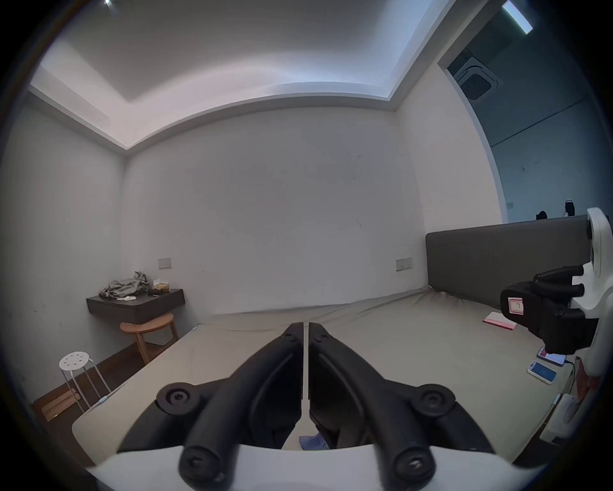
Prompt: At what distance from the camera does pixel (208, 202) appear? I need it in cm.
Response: 140.8 cm

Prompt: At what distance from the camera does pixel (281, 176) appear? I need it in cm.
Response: 143.8 cm

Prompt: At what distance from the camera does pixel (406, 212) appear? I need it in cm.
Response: 148.3 cm

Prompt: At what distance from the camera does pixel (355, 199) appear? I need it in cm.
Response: 146.2 cm

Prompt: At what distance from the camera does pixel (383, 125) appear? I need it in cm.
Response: 149.3 cm

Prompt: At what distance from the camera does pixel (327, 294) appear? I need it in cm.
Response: 144.2 cm

